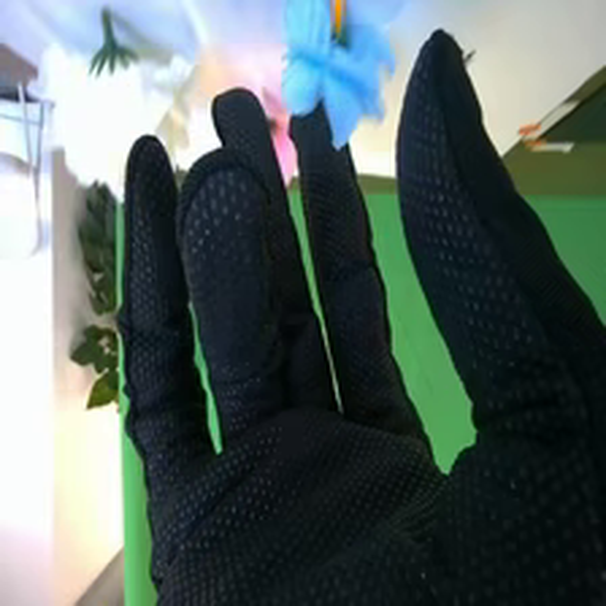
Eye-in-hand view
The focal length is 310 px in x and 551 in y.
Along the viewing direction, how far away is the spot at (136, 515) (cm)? 83.9 cm
